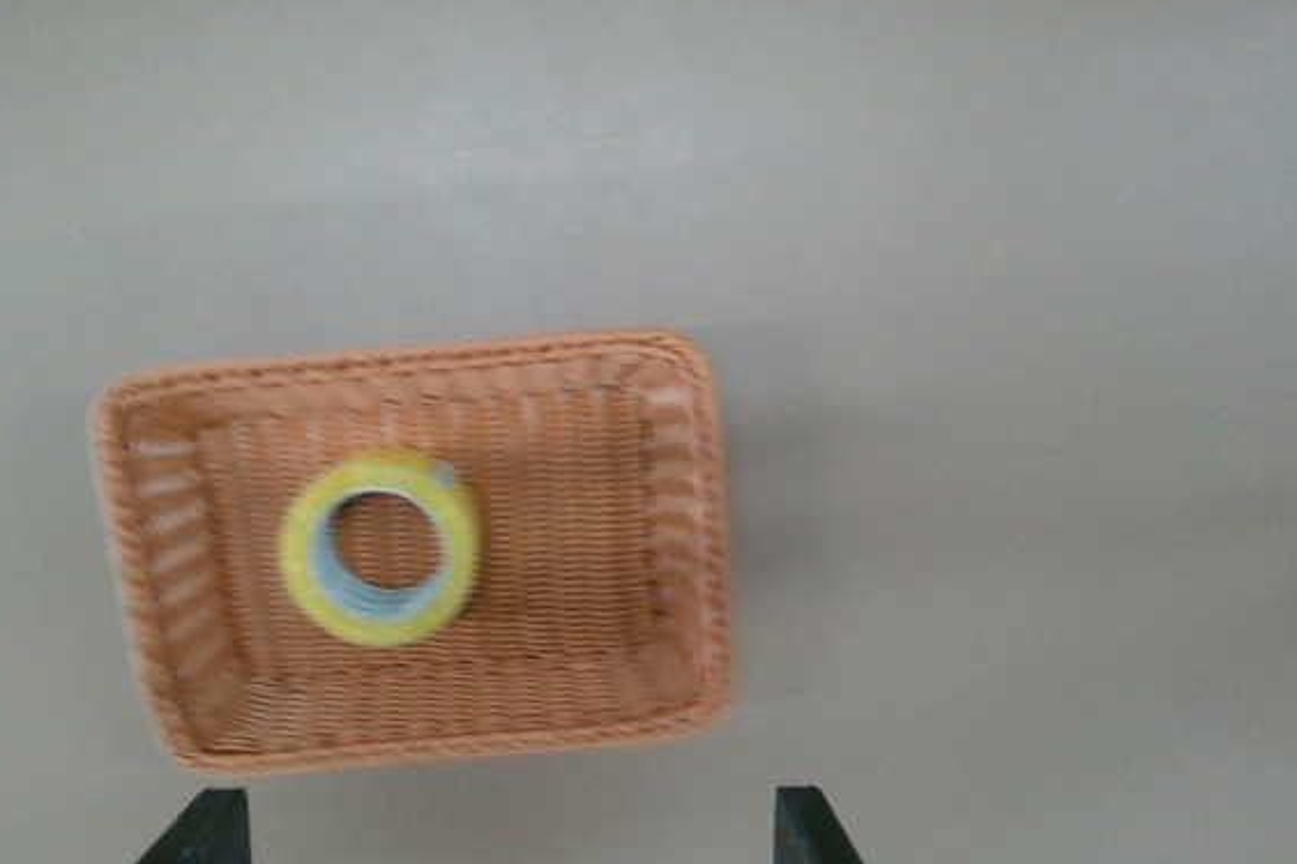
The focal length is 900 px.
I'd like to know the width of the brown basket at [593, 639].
Approximately 0.236 meters.
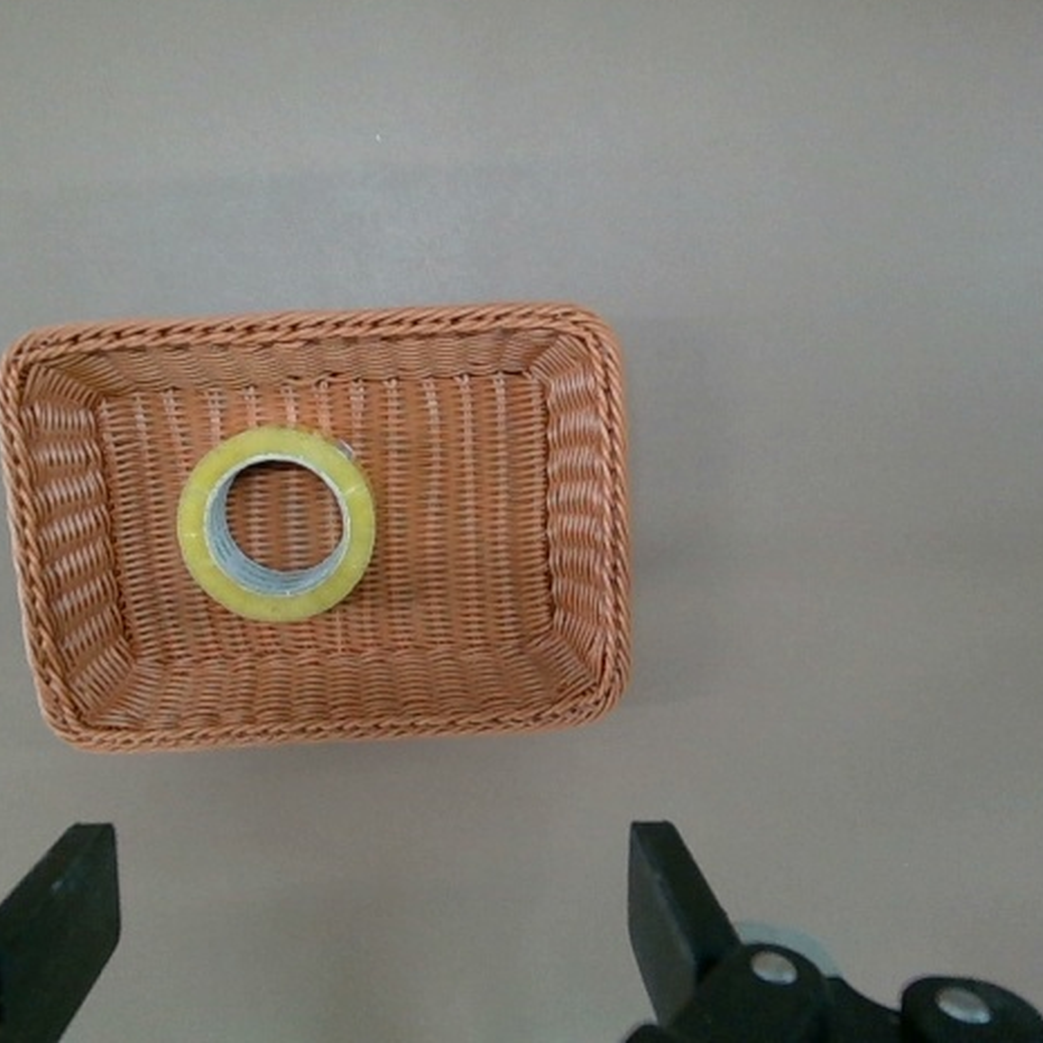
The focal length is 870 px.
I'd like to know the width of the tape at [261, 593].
Approximately 0.113 meters.
